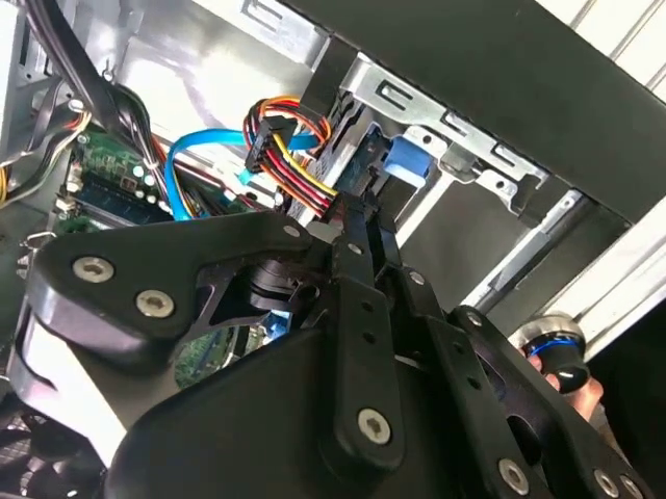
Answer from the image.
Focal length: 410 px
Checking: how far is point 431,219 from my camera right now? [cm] Its depth is about 29 cm.
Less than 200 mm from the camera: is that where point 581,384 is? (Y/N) N
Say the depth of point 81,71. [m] The camera is 0.17 m from point 81,71.
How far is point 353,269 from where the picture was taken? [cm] 11 cm, roughly.
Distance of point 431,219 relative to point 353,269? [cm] Somewhere around 20 cm.
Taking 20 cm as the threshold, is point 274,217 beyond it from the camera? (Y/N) N
